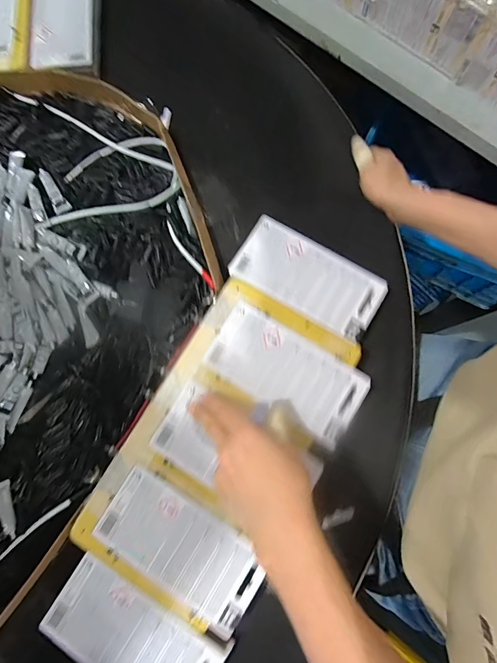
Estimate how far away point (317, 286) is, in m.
0.43
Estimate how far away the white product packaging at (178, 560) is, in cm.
36.6
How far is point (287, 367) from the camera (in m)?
0.39
